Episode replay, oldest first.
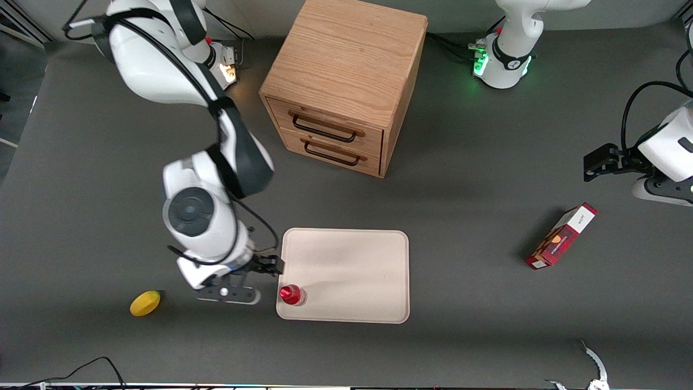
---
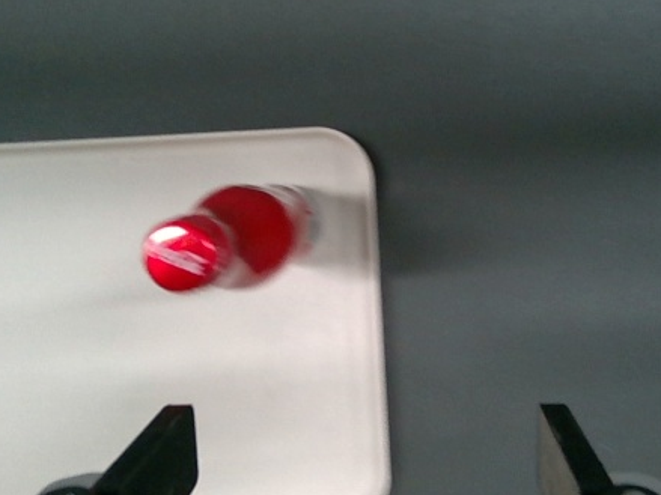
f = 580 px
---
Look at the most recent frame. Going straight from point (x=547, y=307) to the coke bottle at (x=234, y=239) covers 9.3 in.
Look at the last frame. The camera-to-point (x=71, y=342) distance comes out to 16.3 in.
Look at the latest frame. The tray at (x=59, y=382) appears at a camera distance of 16.5 in.
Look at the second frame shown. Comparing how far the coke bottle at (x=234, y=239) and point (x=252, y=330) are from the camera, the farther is point (x=252, y=330).
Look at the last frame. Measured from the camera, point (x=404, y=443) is 15.8 in away.
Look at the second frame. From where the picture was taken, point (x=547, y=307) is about 15.1 in away.
